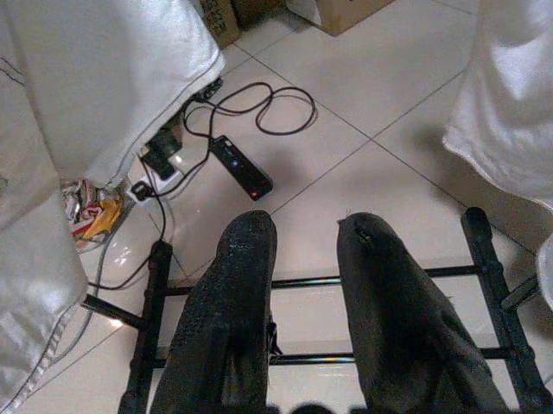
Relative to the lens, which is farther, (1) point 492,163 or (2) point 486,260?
(2) point 486,260

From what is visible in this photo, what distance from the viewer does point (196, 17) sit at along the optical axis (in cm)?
35.6

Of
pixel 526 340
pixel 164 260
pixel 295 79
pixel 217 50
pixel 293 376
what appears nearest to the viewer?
pixel 217 50

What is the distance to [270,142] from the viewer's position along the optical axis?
100.3cm

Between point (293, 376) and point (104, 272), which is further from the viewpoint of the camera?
point (104, 272)

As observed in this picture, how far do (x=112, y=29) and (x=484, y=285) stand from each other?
28.73 inches

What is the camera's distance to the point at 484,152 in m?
0.431

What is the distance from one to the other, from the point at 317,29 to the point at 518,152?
3.218ft

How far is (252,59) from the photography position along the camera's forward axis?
1195 mm

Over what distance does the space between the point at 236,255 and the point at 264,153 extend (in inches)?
36.59

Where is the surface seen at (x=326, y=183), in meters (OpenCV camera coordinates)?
(0.122, -0.062, 0.902)

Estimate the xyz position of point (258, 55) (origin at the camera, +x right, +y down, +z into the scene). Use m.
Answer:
(-0.068, -0.519, 1.195)

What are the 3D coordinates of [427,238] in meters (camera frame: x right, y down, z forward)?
(0.329, 0.069, 0.775)

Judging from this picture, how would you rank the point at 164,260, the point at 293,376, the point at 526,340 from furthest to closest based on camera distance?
the point at 164,260
the point at 293,376
the point at 526,340

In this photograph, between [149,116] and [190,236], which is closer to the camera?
[149,116]

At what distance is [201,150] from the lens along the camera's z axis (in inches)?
41.16

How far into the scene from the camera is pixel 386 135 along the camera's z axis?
0.919m

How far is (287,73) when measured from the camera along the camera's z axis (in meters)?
1.120

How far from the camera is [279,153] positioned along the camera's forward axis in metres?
0.980

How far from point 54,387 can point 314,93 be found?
100.4 cm

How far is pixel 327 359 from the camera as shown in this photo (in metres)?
0.684

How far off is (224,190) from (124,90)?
0.591m

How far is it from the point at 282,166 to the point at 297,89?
281 millimetres
